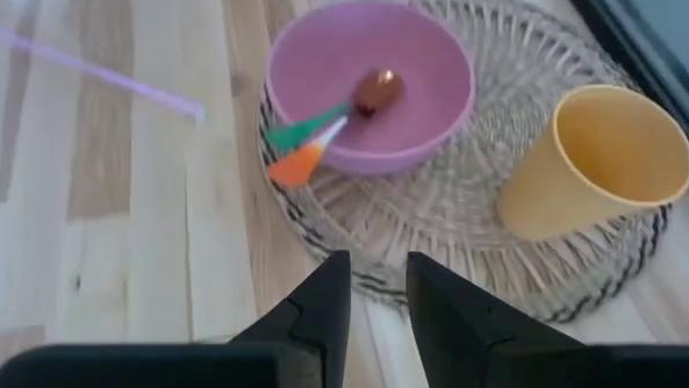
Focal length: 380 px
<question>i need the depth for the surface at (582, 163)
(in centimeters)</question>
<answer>27.1 cm.</answer>
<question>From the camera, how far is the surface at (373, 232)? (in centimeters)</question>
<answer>29.3 cm.</answer>
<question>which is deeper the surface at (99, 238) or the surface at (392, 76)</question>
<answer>The surface at (392, 76).</answer>
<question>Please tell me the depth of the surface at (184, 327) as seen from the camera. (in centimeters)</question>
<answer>25.8 cm.</answer>
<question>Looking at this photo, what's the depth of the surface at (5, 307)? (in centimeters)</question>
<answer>25.6 cm.</answer>
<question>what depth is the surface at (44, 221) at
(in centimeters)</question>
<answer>28.6 cm.</answer>
